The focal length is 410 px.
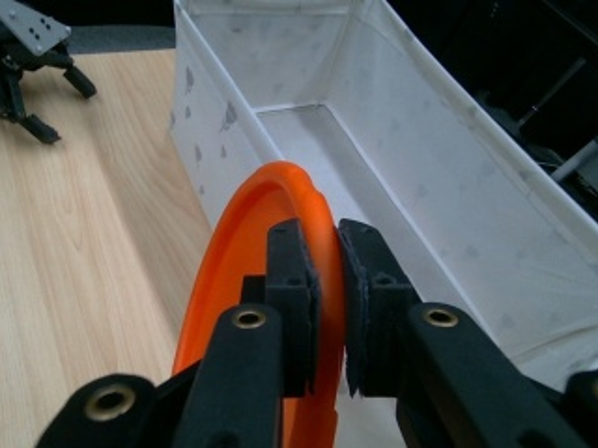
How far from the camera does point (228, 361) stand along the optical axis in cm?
6.1

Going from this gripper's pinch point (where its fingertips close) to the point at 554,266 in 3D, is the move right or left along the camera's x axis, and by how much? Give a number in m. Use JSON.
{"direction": "right", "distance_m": 0.260}

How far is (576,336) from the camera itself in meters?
0.406

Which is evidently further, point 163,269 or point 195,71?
point 163,269

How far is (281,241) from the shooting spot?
102 mm

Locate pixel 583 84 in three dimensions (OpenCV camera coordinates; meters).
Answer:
(1.196, -0.585, 1.728)

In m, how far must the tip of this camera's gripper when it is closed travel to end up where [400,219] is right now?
0.480

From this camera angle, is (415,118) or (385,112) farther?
(385,112)

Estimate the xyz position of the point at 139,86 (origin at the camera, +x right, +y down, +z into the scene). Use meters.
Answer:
(-0.228, -0.196, 0.572)

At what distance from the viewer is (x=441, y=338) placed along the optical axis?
2.63 inches

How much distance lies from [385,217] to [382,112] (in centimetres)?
14.7

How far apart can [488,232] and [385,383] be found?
0.452 metres

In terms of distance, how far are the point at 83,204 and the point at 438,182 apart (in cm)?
42.8

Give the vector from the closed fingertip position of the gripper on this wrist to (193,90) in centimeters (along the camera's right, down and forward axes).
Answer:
(-11.3, -14.3, 29.7)

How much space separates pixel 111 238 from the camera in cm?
43.6

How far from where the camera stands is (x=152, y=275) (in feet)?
1.403

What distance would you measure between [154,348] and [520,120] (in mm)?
2105

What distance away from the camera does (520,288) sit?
466 millimetres

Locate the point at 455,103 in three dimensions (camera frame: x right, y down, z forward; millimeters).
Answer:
(179, -139, 470)

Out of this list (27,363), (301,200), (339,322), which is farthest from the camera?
(27,363)

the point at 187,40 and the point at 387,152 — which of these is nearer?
the point at 187,40

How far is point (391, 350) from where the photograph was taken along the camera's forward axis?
0.079m

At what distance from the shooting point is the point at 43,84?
0.525 meters

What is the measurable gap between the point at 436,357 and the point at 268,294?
0.107 ft

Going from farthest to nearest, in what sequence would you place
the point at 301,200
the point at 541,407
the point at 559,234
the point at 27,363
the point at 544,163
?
the point at 544,163
the point at 559,234
the point at 27,363
the point at 301,200
the point at 541,407

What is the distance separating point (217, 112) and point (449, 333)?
33.7 centimetres

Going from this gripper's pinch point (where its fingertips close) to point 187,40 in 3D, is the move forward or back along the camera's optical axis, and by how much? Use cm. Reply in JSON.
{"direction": "forward", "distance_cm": 27.6}
